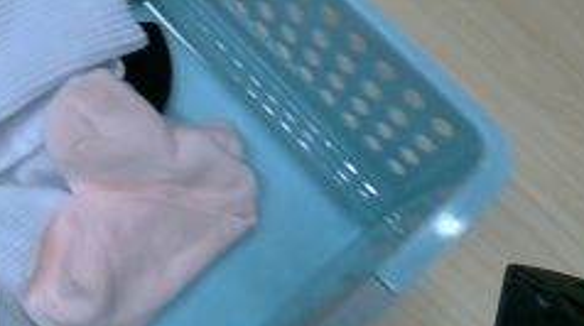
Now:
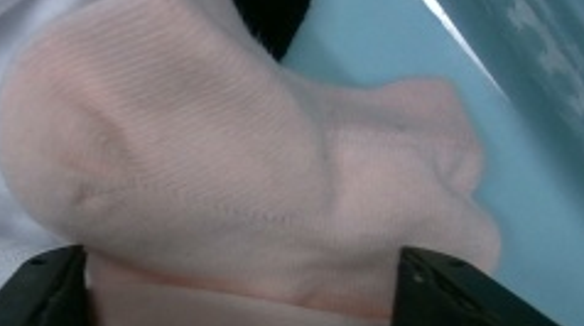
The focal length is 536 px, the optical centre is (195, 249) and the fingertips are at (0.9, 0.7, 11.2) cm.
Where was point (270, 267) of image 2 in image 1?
[151, 180]
